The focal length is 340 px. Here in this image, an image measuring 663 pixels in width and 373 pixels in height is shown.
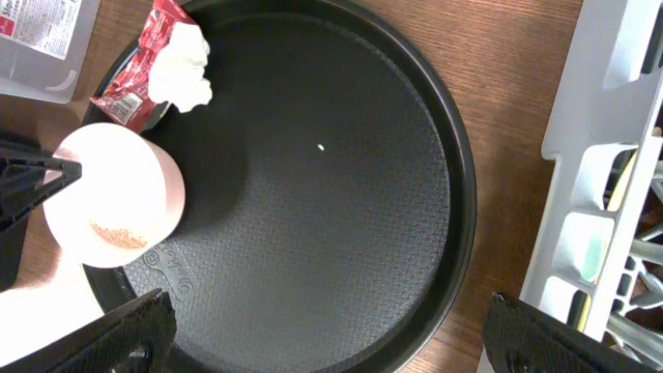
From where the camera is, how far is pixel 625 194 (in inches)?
6.29

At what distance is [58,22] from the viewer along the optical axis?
29.9 centimetres

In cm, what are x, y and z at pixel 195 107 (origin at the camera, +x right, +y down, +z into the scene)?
(-12.5, -7.3, 31.3)

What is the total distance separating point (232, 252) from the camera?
30.6 cm

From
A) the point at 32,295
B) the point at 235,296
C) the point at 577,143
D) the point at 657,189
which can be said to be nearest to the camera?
the point at 577,143

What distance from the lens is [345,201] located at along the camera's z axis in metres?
0.28

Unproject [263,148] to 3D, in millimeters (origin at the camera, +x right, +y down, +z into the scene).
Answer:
(-58, -33, 300)

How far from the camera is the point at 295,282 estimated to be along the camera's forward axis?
294 millimetres

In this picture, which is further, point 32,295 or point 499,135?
point 32,295

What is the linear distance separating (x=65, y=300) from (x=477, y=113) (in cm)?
43.8

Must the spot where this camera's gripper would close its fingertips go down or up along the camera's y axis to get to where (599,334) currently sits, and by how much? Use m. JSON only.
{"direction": "down", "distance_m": 0.037}

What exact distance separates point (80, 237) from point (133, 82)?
0.15 metres

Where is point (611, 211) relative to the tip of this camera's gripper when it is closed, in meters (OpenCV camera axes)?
(0.145, -0.021, 0.075)

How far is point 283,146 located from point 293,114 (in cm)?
2.9

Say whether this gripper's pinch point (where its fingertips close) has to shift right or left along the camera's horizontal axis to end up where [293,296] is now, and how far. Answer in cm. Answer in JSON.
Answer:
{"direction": "left", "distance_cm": 3.0}

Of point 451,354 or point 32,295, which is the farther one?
point 32,295

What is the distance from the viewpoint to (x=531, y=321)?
7.4cm

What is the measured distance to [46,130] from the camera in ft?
1.16

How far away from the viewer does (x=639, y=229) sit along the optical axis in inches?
9.50

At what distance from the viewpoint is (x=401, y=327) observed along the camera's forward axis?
276mm

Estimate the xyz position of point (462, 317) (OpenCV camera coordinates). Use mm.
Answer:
(108, 106, 269)

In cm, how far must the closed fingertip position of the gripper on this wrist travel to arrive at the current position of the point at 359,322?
20.6

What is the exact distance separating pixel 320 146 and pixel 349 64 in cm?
7.3

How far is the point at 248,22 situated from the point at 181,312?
0.28m

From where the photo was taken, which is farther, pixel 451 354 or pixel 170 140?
pixel 170 140

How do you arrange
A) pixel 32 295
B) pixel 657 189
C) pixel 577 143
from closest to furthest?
1. pixel 577 143
2. pixel 657 189
3. pixel 32 295

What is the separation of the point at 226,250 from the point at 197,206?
4.9 centimetres
